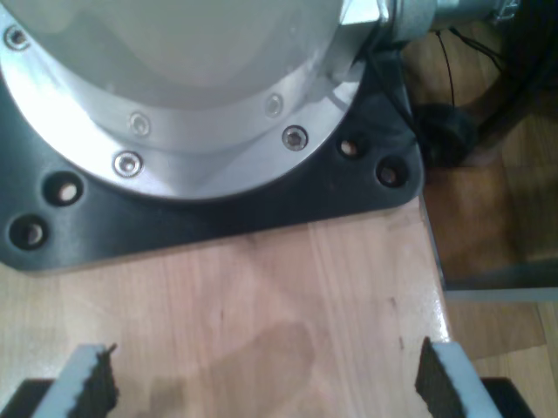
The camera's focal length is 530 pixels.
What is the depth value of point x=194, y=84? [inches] It's about 4 in away.
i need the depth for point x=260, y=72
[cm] 9 cm or so.
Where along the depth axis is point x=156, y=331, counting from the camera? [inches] Close to 7 in.
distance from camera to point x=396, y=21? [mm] The camera is 152 mm from point x=396, y=21.
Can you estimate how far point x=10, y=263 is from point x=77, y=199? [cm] Just about 3 cm.
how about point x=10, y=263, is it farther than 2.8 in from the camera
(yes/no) yes
